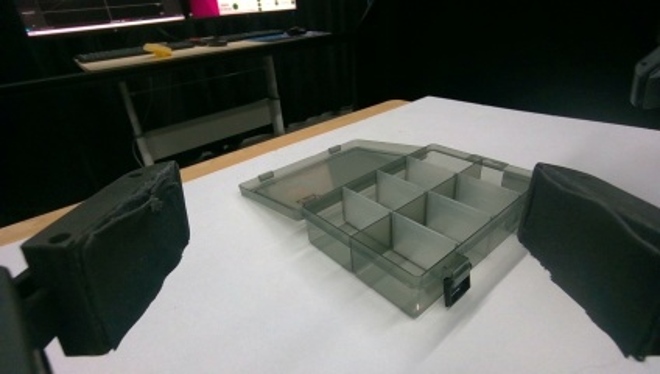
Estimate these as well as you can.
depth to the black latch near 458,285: 23.6 centimeters.
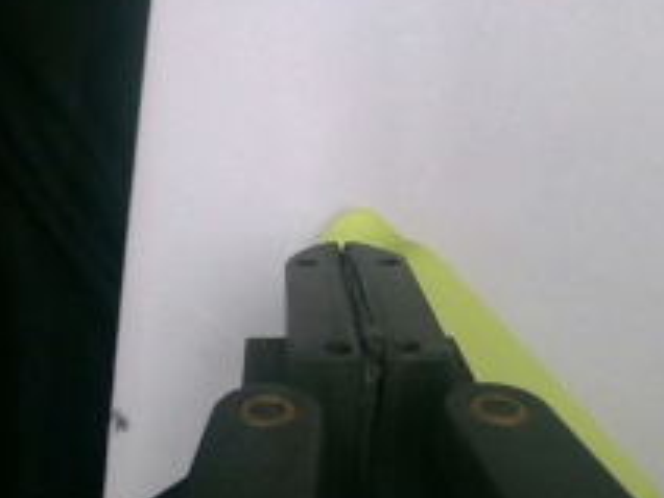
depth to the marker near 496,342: 11.6 centimeters.
